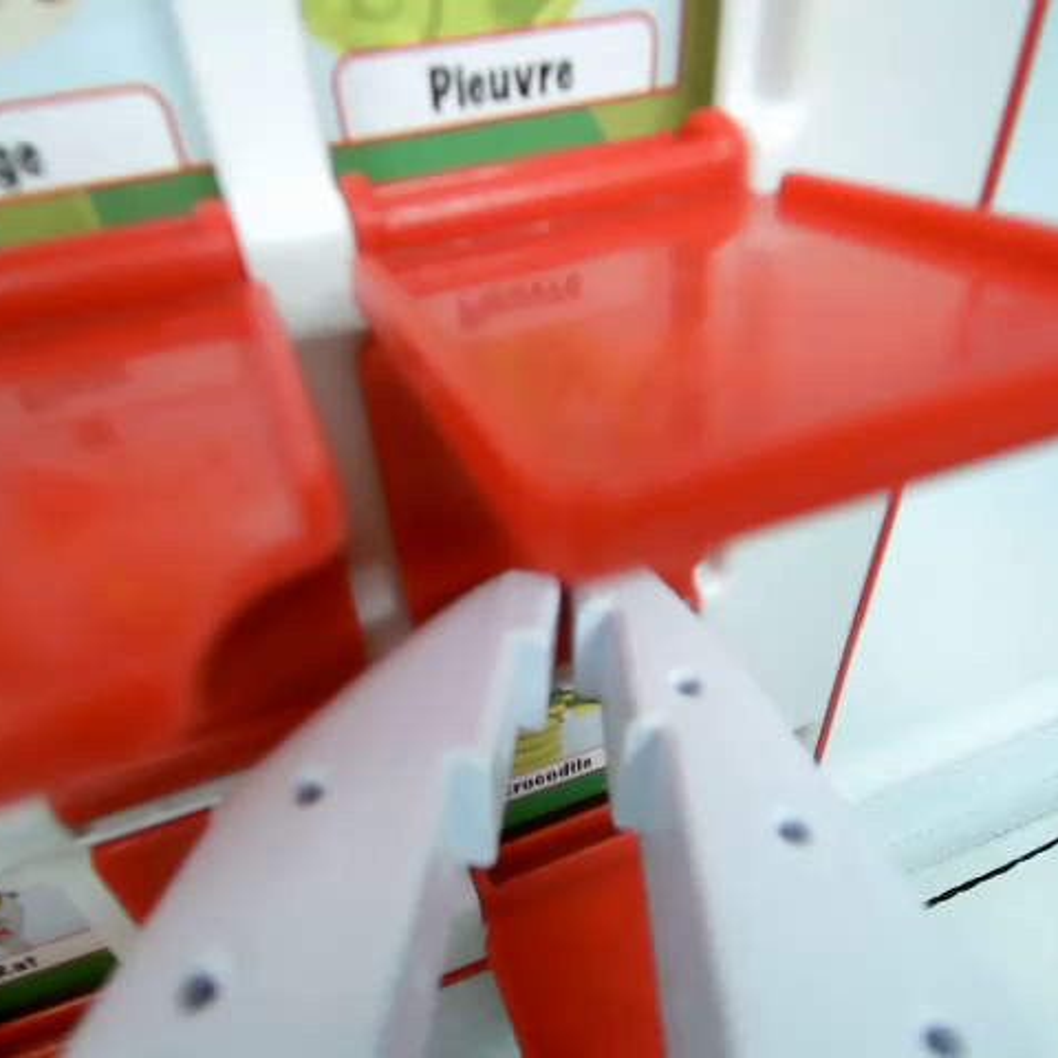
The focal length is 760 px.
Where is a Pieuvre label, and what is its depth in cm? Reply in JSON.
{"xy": [501, 84], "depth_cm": 4.9}
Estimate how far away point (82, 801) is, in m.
0.062
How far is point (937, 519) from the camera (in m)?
0.107
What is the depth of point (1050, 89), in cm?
8.3
